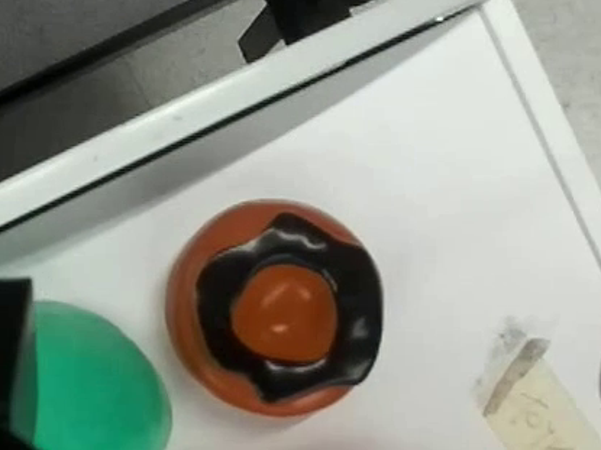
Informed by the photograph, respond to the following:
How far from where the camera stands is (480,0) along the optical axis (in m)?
0.316

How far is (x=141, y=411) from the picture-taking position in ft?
0.856

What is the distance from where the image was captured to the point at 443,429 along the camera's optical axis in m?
0.327

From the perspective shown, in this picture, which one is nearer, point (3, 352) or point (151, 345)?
point (3, 352)

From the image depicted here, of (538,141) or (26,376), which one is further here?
(538,141)

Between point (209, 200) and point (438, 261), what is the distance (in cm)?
7.1

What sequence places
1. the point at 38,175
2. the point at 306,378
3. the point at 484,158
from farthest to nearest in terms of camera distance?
the point at 484,158 > the point at 306,378 > the point at 38,175

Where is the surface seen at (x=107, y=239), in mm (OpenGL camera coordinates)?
(-56, -4, -306)

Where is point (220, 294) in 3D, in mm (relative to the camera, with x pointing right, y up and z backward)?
(-22, -19, -287)

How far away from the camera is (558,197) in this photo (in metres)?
0.334

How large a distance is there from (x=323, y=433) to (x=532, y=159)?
0.337 feet

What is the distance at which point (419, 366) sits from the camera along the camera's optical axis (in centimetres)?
32.6

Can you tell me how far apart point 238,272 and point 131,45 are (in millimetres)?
186

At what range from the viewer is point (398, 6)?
283 millimetres

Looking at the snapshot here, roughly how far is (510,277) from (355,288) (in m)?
0.058

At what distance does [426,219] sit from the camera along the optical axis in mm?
326

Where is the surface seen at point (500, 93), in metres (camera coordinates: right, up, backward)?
(0.058, 0.040, -0.330)

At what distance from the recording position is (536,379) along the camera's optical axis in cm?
33.3

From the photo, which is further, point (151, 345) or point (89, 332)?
point (151, 345)

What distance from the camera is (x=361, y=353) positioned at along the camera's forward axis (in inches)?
11.70

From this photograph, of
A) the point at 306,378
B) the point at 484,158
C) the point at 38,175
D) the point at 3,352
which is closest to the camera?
the point at 3,352

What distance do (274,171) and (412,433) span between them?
0.288 feet
